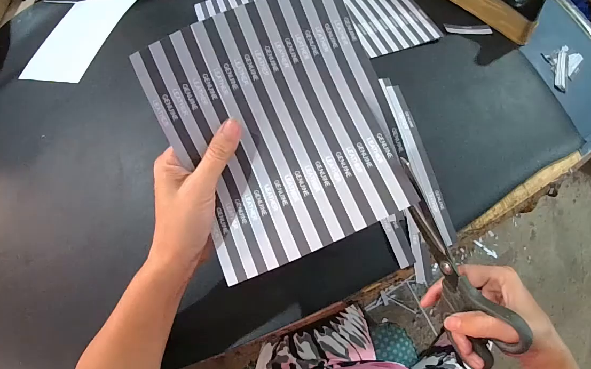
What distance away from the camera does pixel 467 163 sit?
1.121ft

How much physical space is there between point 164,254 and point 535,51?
587 mm

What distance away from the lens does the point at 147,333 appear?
9.44 inches

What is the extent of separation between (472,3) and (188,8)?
1.470ft

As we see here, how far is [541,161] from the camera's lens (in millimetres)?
335

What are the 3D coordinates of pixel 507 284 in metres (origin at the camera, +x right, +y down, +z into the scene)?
(0.172, 0.084, 0.220)

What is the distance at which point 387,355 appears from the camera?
526 millimetres

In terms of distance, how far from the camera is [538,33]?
0.416 metres

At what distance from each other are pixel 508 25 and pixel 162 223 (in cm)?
54.1

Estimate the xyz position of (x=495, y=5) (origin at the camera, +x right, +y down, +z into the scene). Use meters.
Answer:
(0.304, -0.283, 0.382)

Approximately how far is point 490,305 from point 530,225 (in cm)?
115.7

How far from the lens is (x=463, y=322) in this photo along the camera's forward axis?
0.205 metres

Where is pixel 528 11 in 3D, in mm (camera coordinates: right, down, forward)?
(346, -267, 352)

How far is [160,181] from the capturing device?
24.7cm

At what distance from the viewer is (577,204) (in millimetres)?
1063

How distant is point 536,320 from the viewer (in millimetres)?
191
